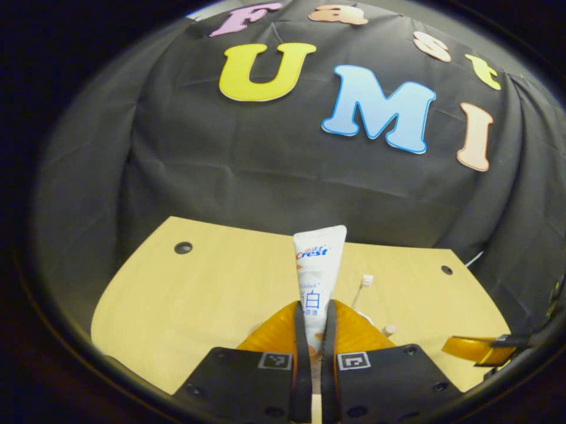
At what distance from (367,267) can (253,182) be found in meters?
0.521

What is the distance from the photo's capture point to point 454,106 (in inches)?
13.68

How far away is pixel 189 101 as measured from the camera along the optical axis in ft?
1.809

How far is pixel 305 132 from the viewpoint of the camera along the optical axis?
0.589 m

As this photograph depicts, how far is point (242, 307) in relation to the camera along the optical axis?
13.64 inches

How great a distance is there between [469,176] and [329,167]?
0.537 m

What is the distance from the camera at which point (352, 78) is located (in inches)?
17.73

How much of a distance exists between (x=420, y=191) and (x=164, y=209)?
3.501 ft

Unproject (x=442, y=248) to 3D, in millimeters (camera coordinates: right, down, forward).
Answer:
(633, 170, 545)

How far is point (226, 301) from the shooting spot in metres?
0.354

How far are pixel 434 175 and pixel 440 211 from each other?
6.23 inches

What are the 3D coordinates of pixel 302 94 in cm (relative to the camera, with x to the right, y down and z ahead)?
(4.4, -45.9, 53.0)

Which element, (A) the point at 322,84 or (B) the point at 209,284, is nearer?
(B) the point at 209,284

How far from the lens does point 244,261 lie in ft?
1.588

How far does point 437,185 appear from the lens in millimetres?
481

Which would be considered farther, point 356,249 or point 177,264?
point 356,249

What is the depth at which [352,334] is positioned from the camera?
0.080m

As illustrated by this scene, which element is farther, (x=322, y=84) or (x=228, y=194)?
(x=228, y=194)

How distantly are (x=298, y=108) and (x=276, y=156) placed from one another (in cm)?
21.2

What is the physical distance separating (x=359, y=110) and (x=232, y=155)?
0.486 metres

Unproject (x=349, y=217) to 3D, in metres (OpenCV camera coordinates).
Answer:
(0.244, 0.021, 0.659)
